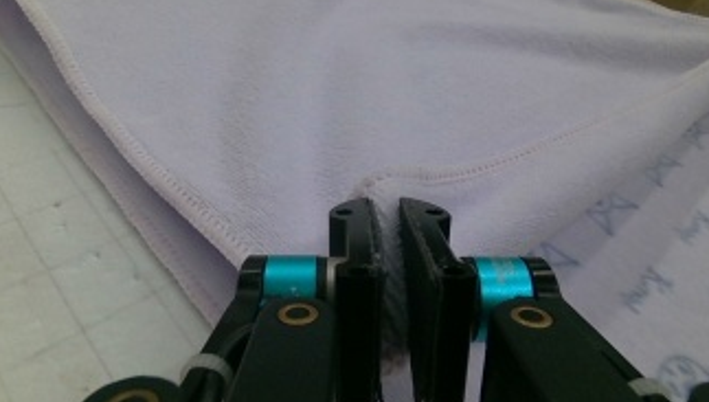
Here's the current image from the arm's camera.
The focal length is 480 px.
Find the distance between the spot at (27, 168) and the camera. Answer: 15.2cm, roughly.
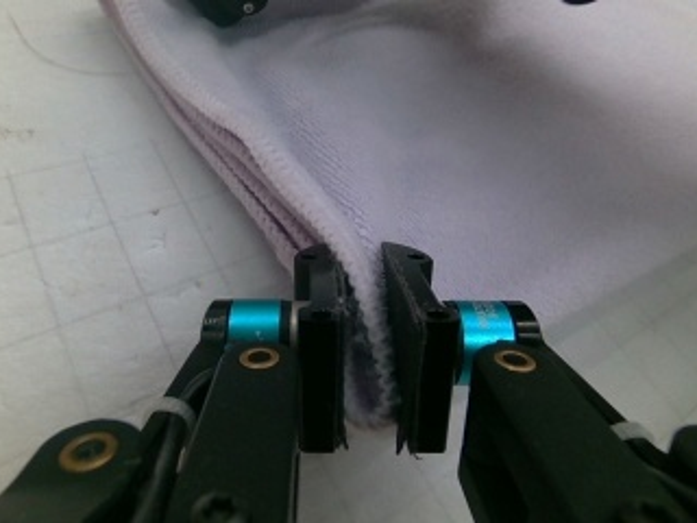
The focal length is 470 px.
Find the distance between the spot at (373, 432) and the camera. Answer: 9.7cm, roughly.
